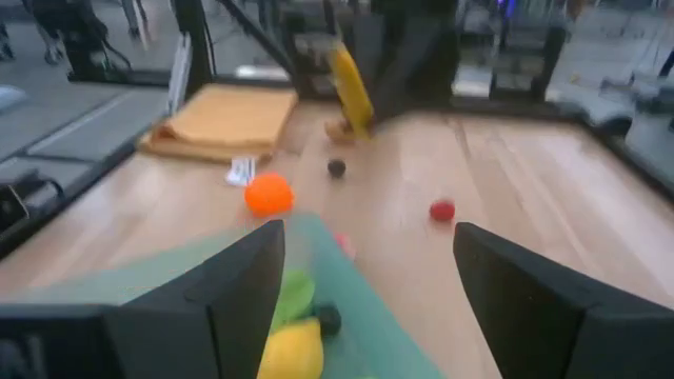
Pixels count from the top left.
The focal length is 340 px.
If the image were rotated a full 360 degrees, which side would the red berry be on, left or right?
right
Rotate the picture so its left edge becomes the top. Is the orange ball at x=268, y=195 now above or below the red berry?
above
